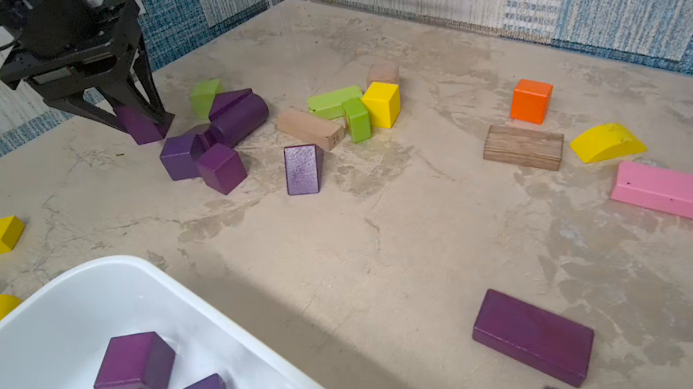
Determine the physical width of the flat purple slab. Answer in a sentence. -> The real width of the flat purple slab is roughly 1.3 inches.
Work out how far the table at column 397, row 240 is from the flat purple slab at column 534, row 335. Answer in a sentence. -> Measured point to point, the table and the flat purple slab are 4.4 inches apart.
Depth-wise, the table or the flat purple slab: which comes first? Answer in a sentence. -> For the table versus the flat purple slab, closer to the camera is the flat purple slab.
